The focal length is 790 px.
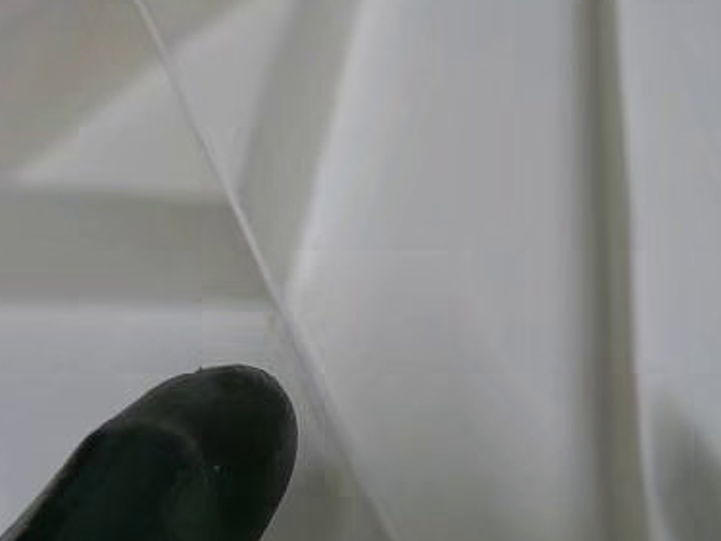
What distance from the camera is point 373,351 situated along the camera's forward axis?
0.471 ft

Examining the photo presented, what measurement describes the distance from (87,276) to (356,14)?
0.093 meters

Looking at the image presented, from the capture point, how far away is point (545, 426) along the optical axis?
128mm

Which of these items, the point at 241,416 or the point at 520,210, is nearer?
the point at 241,416

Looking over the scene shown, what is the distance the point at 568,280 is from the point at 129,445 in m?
0.097

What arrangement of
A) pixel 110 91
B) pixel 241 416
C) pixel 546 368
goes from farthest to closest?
pixel 110 91
pixel 546 368
pixel 241 416

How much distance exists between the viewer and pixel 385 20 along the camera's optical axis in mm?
200

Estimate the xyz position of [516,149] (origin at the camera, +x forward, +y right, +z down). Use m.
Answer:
(0.170, 0.034, -0.026)

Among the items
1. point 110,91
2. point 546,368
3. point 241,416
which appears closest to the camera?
point 241,416

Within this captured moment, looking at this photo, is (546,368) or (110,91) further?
(110,91)

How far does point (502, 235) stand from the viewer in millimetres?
157

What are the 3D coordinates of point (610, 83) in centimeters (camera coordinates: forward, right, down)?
(17.7, 5.7, -4.3)

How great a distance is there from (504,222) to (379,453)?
5.6 centimetres

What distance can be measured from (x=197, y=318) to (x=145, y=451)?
0.256ft

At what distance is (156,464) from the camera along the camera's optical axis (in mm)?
73

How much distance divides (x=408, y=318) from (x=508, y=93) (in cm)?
6.5

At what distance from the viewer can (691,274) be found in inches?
5.64

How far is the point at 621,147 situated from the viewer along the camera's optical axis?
16.6cm

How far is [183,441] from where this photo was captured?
77mm

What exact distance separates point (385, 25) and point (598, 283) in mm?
90

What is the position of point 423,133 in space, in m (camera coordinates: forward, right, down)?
(0.177, 0.014, -0.030)

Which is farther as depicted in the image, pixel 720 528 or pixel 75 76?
pixel 75 76

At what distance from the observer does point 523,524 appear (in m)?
0.117
